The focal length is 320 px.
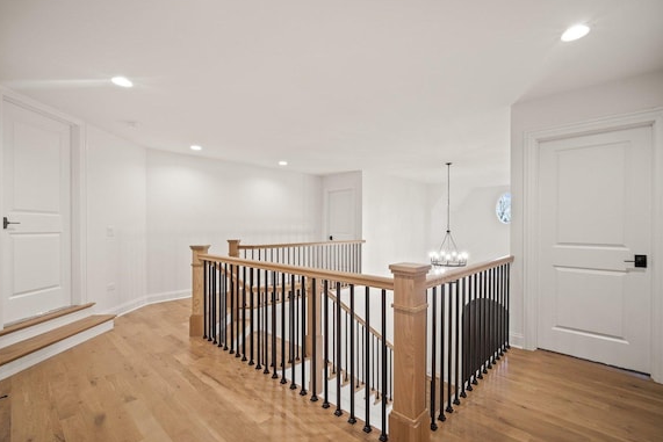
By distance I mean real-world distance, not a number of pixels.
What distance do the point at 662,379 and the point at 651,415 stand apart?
0.64m

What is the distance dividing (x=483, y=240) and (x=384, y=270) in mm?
3091

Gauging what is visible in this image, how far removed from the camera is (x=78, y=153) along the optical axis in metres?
3.53

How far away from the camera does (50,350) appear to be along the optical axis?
274 centimetres

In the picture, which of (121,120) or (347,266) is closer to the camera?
(121,120)

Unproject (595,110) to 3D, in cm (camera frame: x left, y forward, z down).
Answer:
(-220, 278, -92)

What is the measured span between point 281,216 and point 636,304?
534cm

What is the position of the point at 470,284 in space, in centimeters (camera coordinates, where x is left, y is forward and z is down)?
(-105, 243, 49)

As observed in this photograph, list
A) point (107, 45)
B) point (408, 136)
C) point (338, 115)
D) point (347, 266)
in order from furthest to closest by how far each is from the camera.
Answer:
1. point (347, 266)
2. point (408, 136)
3. point (338, 115)
4. point (107, 45)

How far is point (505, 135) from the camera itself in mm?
4177

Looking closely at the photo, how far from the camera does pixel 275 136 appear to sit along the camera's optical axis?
4189mm

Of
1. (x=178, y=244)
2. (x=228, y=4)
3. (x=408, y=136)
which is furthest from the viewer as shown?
(x=178, y=244)

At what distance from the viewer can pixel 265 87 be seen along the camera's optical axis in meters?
2.74

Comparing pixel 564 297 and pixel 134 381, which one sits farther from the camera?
pixel 564 297

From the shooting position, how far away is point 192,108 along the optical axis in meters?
3.18

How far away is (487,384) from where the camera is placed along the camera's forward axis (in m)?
2.36

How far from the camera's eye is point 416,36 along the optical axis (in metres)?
2.03

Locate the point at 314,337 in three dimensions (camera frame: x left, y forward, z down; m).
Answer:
(0.13, 2.32, 0.86)

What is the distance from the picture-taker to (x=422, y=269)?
62.2 inches

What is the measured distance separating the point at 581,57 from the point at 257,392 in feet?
10.8

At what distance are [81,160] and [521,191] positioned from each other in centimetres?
471

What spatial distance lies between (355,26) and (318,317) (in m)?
2.47
